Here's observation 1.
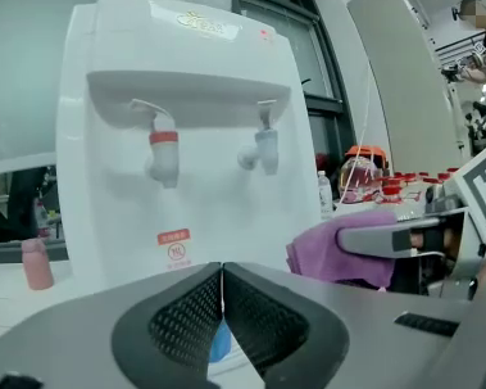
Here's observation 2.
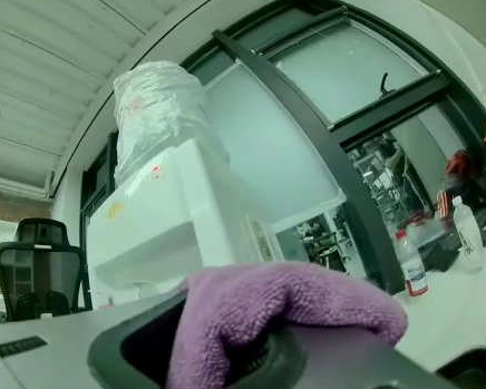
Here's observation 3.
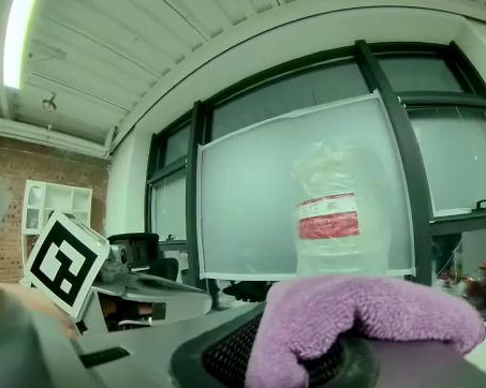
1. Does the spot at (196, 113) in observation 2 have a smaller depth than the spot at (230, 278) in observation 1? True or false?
false
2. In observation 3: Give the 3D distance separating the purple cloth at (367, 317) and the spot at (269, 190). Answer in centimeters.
111.7 cm
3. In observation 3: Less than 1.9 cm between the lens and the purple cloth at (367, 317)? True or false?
false
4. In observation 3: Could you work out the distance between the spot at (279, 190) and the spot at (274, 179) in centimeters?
9.5 cm
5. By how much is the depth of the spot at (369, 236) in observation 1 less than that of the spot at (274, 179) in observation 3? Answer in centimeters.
97.0 cm
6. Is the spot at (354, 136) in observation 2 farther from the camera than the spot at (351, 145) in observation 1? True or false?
false
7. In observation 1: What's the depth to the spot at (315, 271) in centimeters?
20.7 cm
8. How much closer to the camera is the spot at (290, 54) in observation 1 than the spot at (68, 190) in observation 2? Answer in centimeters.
132.6 cm
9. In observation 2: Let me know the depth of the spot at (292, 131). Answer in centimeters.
86.9 cm
